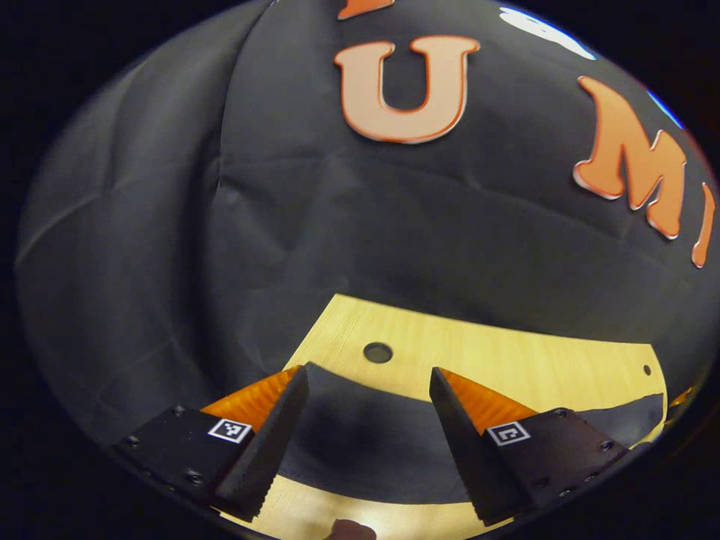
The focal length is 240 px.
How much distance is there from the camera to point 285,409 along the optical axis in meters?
0.095

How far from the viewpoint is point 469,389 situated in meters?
0.100

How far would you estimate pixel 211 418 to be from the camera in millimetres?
65

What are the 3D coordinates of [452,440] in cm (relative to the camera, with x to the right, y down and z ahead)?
(4.5, 9.6, 8.4)

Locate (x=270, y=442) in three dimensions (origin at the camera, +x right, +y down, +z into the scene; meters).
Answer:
(-0.038, 0.079, 0.069)

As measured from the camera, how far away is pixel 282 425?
0.283 ft

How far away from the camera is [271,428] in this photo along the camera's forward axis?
0.073 m

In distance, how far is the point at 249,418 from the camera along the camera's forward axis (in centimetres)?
7.7

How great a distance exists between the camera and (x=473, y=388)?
100 millimetres

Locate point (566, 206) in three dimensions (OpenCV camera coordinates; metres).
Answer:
(0.214, -0.078, 0.172)

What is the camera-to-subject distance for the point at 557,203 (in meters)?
0.177

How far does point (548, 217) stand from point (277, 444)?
11.89 inches

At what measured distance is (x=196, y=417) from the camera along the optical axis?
62 mm
